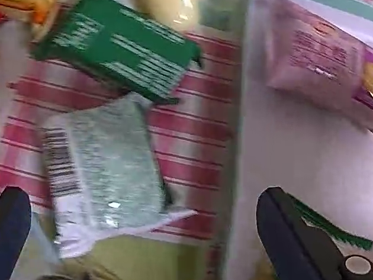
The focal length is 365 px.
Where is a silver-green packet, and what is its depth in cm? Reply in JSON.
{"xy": [102, 170], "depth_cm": 16.1}
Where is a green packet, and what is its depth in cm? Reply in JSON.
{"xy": [119, 46], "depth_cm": 18.4}
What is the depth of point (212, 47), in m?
0.22
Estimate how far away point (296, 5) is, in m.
0.20
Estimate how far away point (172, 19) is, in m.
0.20
